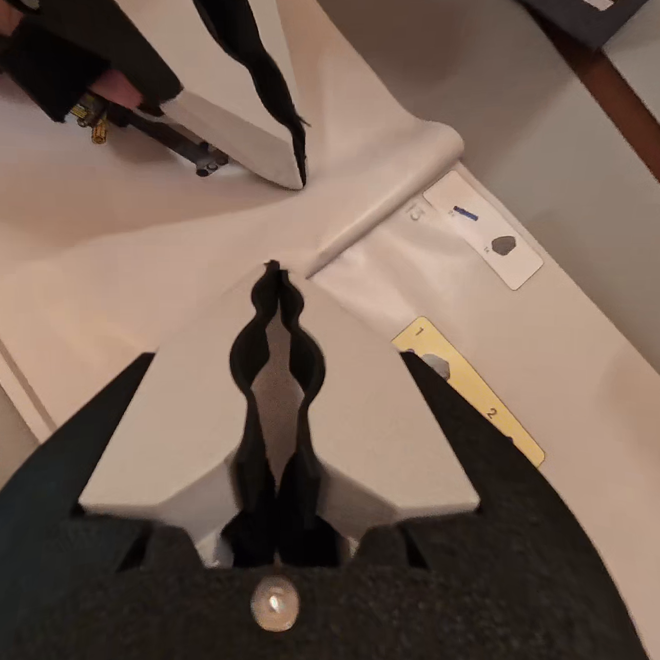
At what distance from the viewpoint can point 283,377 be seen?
0.153 m

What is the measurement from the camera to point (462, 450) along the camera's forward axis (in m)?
0.077

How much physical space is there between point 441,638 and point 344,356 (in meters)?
0.055

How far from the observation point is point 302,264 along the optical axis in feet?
0.514

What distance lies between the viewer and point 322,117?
6.82 inches

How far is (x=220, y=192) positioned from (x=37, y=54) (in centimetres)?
6.9

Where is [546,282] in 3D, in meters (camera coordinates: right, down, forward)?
(0.087, -0.020, 0.180)

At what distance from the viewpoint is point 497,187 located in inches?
7.37

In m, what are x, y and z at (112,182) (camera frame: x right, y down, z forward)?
(-0.084, -0.056, 0.148)

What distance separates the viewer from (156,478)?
0.066 metres

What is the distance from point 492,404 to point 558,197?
98 millimetres

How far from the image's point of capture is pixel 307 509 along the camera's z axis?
0.146 metres

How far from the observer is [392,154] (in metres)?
0.171

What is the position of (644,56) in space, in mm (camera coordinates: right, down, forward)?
(149, -133, 215)

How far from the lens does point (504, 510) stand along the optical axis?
6.8cm
